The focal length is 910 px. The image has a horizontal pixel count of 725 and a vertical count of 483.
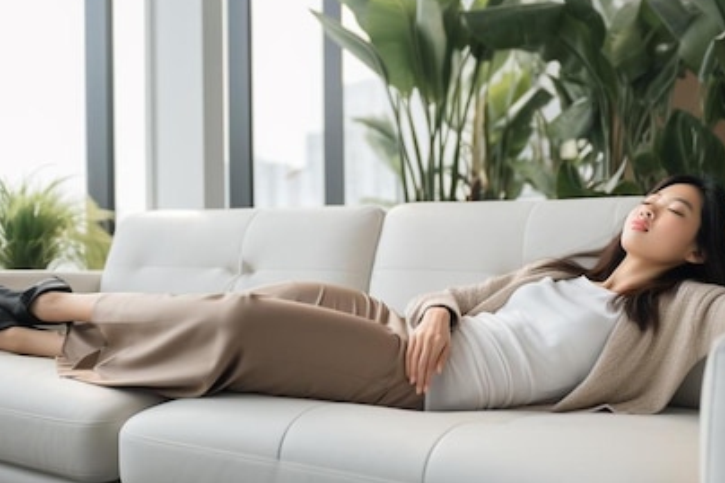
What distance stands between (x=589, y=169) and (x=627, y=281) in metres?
2.60

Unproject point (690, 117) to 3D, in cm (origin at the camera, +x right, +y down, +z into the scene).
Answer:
(94, -36, 256)

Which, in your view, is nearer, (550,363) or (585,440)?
(585,440)

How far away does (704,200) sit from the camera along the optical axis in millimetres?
1733

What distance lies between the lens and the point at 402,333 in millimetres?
1790

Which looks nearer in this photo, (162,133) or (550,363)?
(550,363)

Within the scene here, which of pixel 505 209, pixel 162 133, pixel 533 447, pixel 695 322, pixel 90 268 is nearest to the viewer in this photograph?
pixel 533 447

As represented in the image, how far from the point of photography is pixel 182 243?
2514 millimetres

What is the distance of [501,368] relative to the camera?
5.43 ft

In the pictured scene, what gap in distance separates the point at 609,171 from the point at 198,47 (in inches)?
72.6

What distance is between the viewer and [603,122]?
298cm

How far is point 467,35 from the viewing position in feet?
9.73

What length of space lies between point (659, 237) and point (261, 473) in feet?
2.84

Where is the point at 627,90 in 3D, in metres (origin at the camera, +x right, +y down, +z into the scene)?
(0.88, -0.50, 2.96)

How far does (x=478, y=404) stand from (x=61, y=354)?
0.88m

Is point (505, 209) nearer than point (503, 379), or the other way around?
point (503, 379)

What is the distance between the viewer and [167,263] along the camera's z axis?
252cm

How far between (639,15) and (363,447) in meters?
2.05

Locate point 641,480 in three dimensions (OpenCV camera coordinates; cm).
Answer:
(35, 30, 112)

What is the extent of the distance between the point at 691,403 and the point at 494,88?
2566mm

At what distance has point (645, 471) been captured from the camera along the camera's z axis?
45.0 inches

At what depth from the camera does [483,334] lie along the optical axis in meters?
1.72

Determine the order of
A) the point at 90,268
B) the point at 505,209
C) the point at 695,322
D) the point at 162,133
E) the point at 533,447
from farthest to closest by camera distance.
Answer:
the point at 162,133, the point at 90,268, the point at 505,209, the point at 695,322, the point at 533,447
